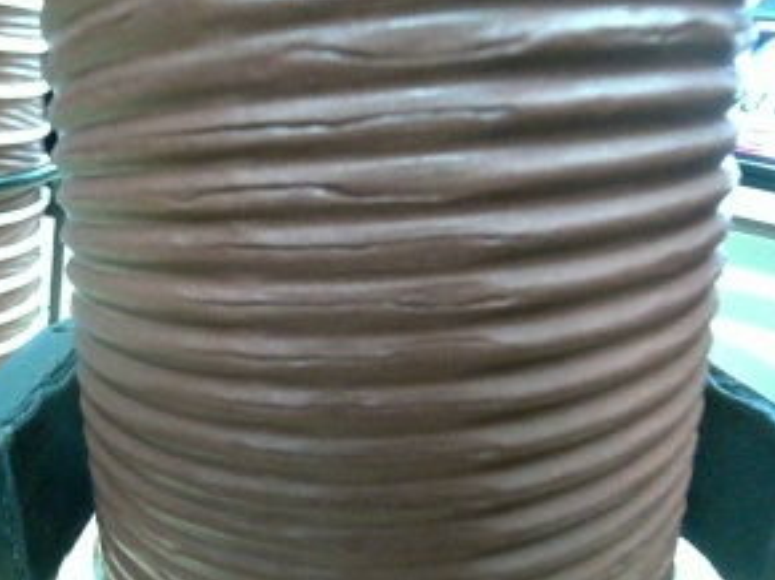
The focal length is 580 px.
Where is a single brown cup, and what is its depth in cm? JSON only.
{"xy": [395, 293], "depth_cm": 4.7}
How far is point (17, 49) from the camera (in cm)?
19.6
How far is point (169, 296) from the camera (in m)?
0.052
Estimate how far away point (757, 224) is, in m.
1.347
